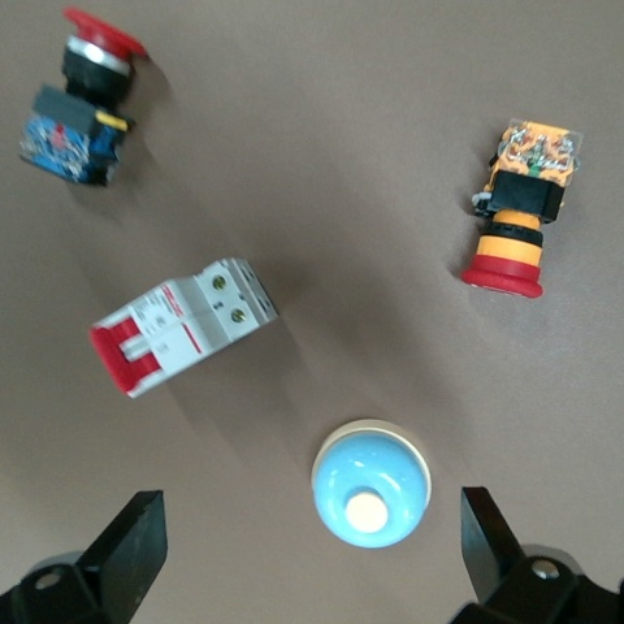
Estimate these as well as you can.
Sideways move to line up with the white breaker, please. In mm, please. Digits only. Positive means right. -55
Approach-axis distance from fingertips to the white breaker, please. In mm, please. Digits only. 57
Tell me whether the hand should shift up or down, as the wrist camera sees it, to point at the white breaker. up
